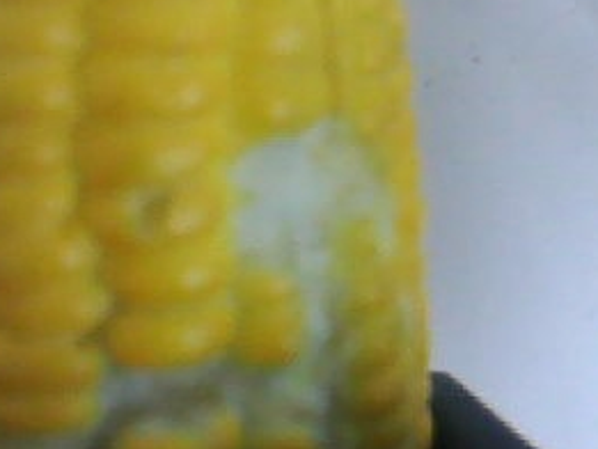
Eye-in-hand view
> So which is further, the spot at pixel (491, 438) or the spot at pixel (486, 19)?
spot at pixel (486, 19)
> distance camera the spot at pixel (246, 186)
Answer in centimeters.
7.9
> For this image, determine the depth of the spot at pixel (205, 168). Answer in centimeters.
7.8
> What's the range from the camera to the spot at pixel (115, 376) (centimeters)?
7.9
> How far is the spot at pixel (189, 282) from where the picture was taken (centimeters)?
7.8
> From this vantage point, how far off is the spot at pixel (358, 303) (centimeters)?
8.5
